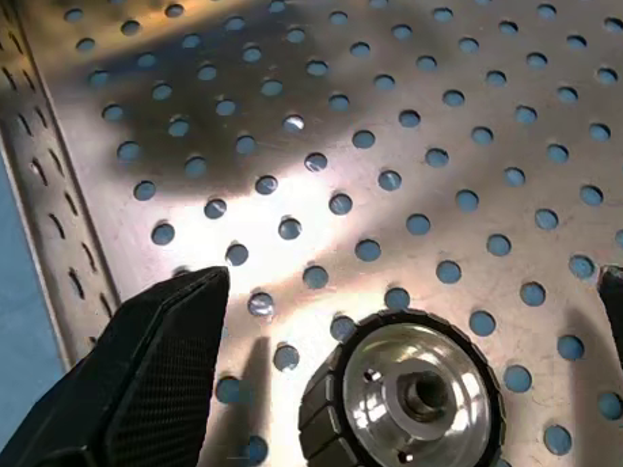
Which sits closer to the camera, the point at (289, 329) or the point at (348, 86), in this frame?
the point at (289, 329)
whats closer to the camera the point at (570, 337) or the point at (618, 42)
the point at (570, 337)
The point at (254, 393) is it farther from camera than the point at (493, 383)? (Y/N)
Y
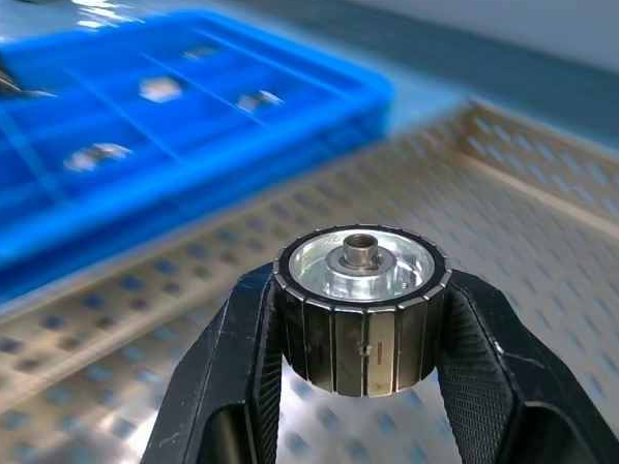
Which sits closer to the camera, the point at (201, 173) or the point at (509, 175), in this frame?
the point at (201, 173)
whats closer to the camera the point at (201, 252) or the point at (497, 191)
the point at (201, 252)
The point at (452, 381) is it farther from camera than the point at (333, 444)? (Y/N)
N
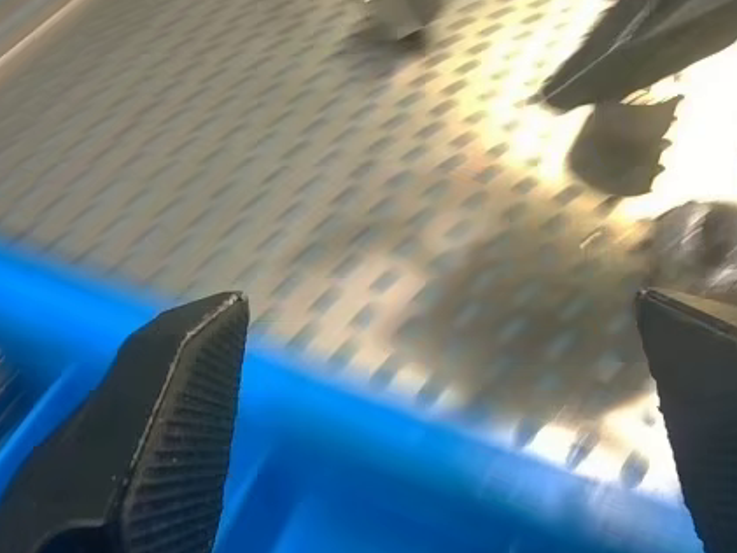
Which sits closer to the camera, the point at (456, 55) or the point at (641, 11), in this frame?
the point at (641, 11)
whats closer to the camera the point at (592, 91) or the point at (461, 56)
the point at (592, 91)
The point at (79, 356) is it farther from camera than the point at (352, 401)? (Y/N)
Y
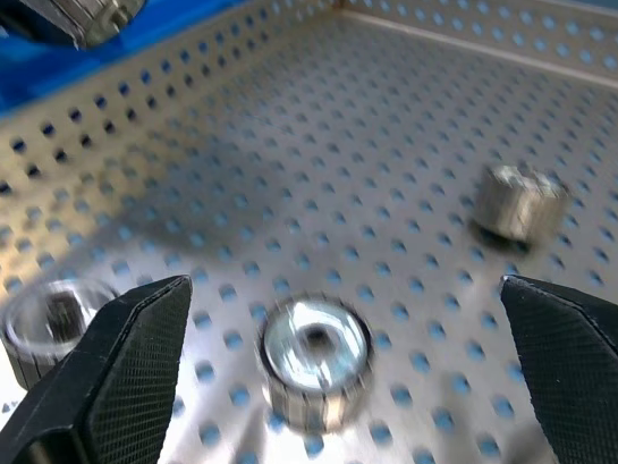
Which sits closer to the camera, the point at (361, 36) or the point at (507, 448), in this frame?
the point at (507, 448)
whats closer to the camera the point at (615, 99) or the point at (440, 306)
the point at (440, 306)
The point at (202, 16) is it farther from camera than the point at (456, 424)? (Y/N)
Y
